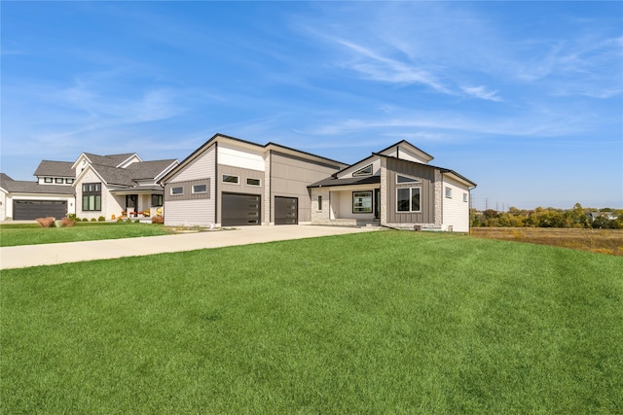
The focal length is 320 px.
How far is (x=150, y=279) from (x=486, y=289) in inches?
250

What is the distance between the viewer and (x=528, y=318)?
4723mm

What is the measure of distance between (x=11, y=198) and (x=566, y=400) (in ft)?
166

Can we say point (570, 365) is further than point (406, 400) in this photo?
Yes

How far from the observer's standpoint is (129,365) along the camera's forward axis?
3.46m

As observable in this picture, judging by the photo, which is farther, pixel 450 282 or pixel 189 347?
pixel 450 282

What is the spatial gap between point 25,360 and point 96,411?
1.53 metres

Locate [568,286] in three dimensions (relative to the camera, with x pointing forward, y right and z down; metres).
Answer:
(6.21, 5.04, 1.55)

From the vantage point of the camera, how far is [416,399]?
9.70ft

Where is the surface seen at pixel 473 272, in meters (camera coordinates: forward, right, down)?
(6.84, 3.51, 1.41)

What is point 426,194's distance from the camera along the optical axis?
61.0ft

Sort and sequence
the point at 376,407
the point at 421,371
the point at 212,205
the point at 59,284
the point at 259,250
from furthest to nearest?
the point at 212,205 > the point at 259,250 > the point at 59,284 > the point at 421,371 > the point at 376,407

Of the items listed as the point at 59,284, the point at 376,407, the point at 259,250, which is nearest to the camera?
the point at 376,407

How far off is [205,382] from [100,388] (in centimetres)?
101

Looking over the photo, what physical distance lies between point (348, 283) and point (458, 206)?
1916 centimetres

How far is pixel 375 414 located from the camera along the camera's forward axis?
277 cm

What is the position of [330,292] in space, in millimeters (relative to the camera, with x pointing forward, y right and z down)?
(5523, 332, 1480)

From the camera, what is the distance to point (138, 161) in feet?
137

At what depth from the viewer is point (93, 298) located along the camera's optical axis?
5.20 m

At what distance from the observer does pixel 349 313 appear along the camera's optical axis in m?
4.71

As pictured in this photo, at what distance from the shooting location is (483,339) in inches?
161

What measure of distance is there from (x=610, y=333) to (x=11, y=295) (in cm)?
919
